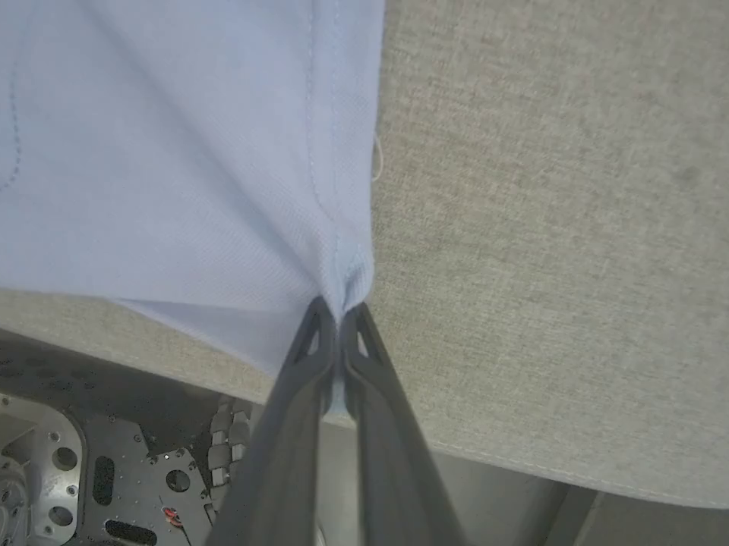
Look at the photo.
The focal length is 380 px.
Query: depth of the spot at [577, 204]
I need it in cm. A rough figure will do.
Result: 12 cm
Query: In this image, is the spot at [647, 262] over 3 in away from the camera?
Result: Yes
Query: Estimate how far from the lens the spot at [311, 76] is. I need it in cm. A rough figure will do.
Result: 11 cm
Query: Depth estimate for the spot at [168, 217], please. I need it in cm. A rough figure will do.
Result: 12 cm
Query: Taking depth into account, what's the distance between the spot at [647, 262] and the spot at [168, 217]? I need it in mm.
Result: 158 mm
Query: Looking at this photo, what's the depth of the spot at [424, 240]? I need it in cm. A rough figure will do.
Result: 12 cm
